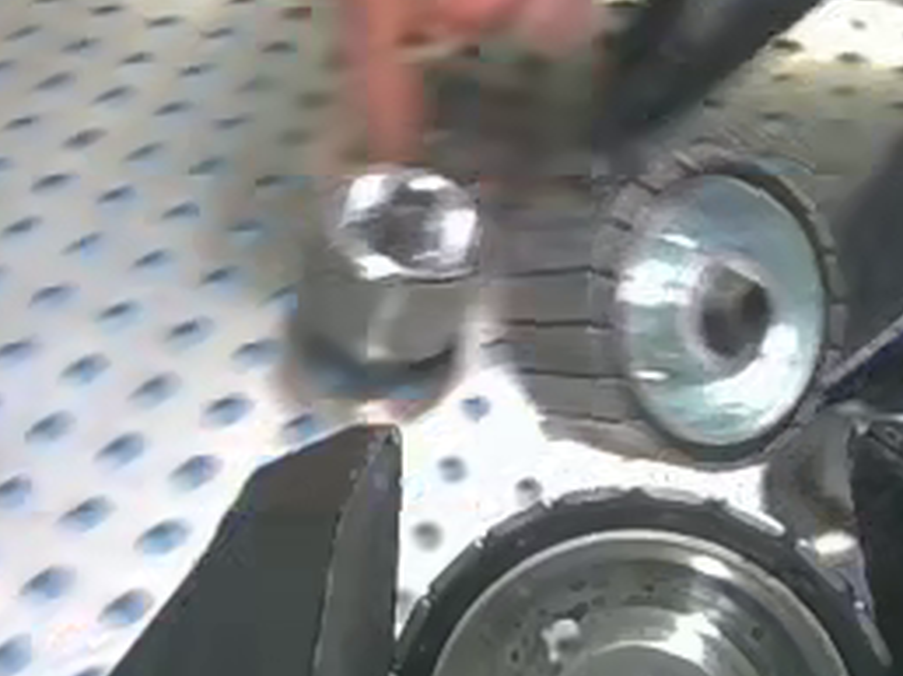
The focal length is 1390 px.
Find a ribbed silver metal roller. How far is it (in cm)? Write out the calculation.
Pixel: (670, 292)
Endpoints: (514, 359), (839, 274)
Span in the image = √((839 - 514)² + (359 - 274)²) = 336 px
Actual span ≈ 3.6 cm
Depth = focal length · actual span / span in the image = 1390 · 3.6 / 336 = 14.9 cm
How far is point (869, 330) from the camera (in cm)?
16.7
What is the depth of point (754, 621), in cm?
9.5
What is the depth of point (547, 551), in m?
0.099
